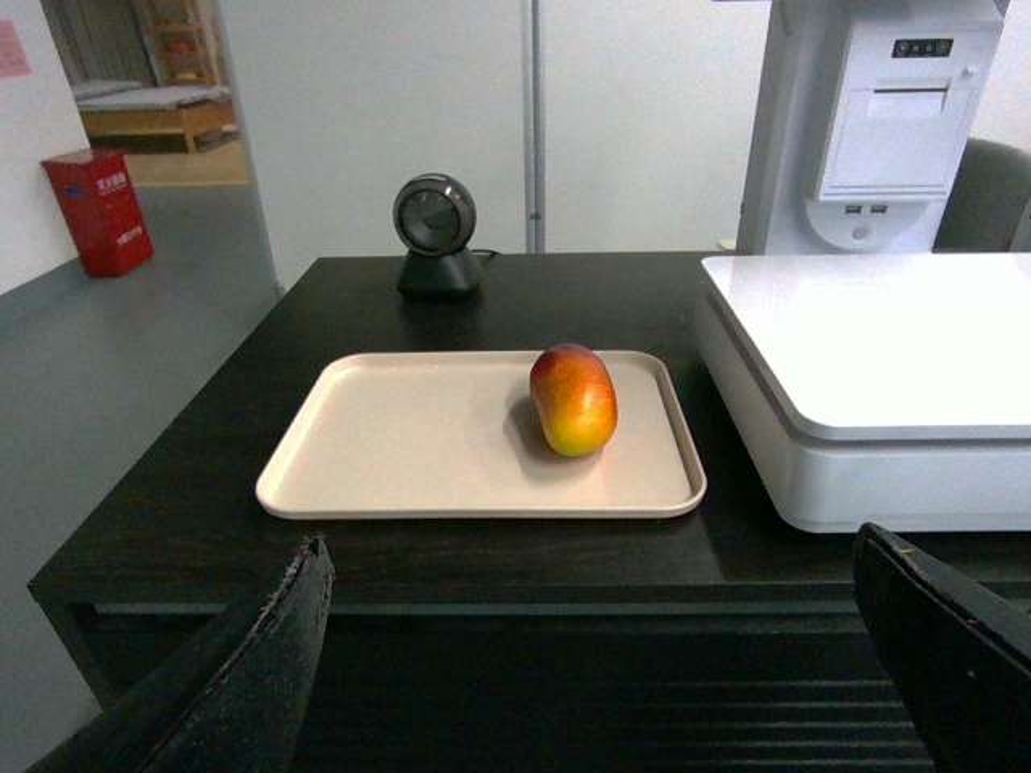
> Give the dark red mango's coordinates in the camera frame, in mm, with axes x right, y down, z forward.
(28, 1, 450)
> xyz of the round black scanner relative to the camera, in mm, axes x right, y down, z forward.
(-109, -185, 723)
